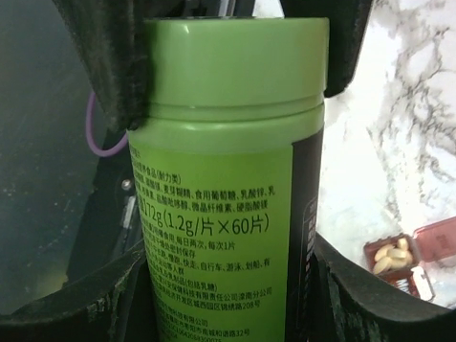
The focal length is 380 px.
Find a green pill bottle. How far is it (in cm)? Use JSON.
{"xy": [226, 148], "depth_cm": 7.7}
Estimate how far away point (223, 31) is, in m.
0.07
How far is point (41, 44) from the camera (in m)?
0.56
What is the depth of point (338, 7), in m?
0.09
